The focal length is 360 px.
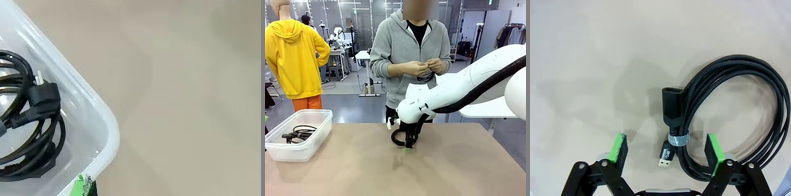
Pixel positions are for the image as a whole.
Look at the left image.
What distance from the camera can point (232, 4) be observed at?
1.776 feet

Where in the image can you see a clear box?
(106,138)

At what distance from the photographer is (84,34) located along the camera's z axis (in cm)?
51.9

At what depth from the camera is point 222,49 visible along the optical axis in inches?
20.07

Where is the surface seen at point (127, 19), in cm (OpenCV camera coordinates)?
(-0.6, -11.5, 52.8)

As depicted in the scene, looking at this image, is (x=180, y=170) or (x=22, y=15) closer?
(x=22, y=15)

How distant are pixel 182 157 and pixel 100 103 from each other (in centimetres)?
14.9

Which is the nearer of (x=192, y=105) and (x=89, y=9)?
(x=192, y=105)

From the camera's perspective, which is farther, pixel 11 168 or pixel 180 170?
pixel 180 170

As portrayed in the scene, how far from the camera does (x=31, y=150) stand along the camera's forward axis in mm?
398

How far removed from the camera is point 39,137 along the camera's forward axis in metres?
0.405

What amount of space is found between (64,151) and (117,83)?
0.116 meters

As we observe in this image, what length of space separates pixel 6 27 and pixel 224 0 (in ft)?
1.091

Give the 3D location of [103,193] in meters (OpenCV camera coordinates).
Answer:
(-0.035, 0.116, 0.434)

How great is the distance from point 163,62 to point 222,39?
0.098 metres

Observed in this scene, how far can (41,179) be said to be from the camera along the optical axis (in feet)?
1.429

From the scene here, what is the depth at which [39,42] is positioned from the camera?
0.382 meters

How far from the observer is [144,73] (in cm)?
49.5

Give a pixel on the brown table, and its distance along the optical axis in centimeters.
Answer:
(231, 74), 49.5 centimeters
